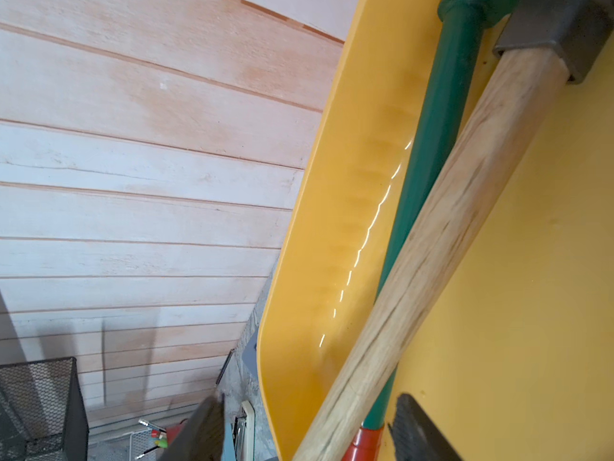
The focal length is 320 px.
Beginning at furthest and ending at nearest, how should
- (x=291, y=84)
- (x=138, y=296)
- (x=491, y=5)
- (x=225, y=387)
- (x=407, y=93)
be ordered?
1. (x=225, y=387)
2. (x=138, y=296)
3. (x=291, y=84)
4. (x=407, y=93)
5. (x=491, y=5)

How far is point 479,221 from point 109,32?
29.2 cm

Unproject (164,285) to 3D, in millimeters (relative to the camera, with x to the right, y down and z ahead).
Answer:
(-216, 77, 483)

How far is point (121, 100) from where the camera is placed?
11.35 inches

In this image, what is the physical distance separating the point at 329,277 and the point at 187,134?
198 mm

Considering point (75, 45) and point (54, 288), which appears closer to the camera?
point (75, 45)

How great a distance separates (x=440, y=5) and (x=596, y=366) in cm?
18.7

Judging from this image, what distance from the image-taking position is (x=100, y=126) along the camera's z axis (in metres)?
0.298

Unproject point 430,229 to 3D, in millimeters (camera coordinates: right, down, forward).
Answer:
(58, -1, 150)

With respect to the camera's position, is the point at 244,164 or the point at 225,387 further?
the point at 225,387

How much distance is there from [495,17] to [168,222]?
1.218 ft

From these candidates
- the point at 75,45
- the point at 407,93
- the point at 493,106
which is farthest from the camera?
the point at 75,45

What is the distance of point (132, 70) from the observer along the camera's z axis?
0.899ft

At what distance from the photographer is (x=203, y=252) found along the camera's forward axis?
1.501 ft

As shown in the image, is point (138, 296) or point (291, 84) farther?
point (138, 296)

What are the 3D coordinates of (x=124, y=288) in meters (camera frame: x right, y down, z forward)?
(-0.266, 0.080, 0.465)

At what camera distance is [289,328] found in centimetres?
30.7

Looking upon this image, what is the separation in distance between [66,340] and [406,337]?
575 mm

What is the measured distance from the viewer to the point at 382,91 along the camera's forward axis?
0.209 m

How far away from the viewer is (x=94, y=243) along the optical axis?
39.2 cm

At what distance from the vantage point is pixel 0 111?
26.8 centimetres

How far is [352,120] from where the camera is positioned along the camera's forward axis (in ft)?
0.703

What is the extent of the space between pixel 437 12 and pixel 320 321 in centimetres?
24.8
